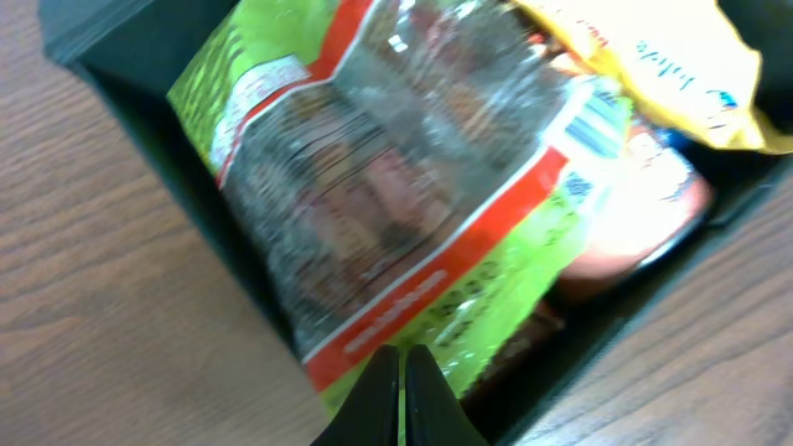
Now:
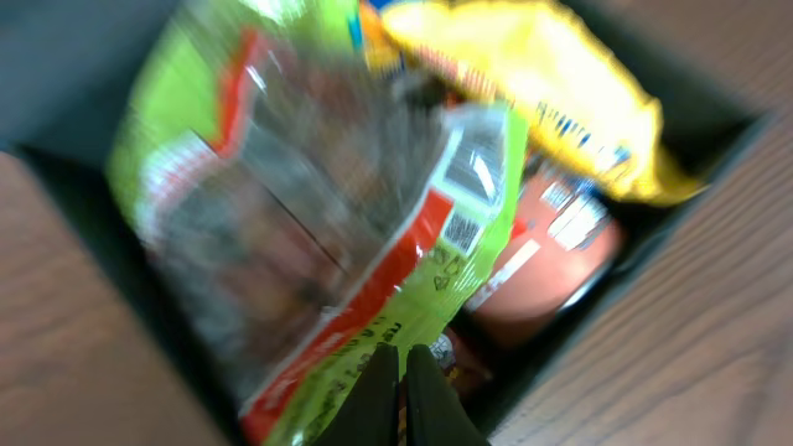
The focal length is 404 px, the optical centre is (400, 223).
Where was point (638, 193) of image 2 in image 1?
[744, 141]
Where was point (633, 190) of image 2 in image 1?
[738, 138]
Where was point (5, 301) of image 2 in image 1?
[56, 230]
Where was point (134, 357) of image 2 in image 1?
[183, 292]
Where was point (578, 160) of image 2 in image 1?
[675, 105]
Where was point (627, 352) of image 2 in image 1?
[684, 314]
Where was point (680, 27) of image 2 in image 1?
out of view
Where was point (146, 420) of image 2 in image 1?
[197, 353]
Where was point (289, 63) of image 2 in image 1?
out of view
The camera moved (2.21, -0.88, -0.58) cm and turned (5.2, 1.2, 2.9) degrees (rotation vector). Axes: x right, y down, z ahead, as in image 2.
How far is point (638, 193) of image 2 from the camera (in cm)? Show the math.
Same point in image 1: (744, 141)
Lens distortion: small
Without the rotation = (744, 141) rotated by (-5.2, -1.2, -2.9) degrees = (721, 163)
Shift in x = 721 - 638 = 83 px
Pixels from centre = 721 - 400 = 321 px
Depth = (focal length * move right - pixels from centre * move ahead) / shift = (404 * 2.21 - 321 * (-0.58)) / 83 = (892.84 - (-186.18)) / 83 = 1079.02 / 83 = 13.0 cm
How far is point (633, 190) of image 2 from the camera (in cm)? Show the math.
Same point in image 1: (738, 138)
Lens distortion: small
Without the rotation = (738, 138) rotated by (-5.2, -1.2, -2.9) degrees = (715, 161)
Shift in x = 715 - 633 = 82 px
Pixels from centre = 715 - 400 = 315 px
Depth = (focal length * move right - pixels from centre * move ahead) / shift = (404 * 2.21 - 315 * (-0.58)) / 82 = (892.84 - (-182.7)) / 82 = 1075.54 / 82 = 13.1 cm
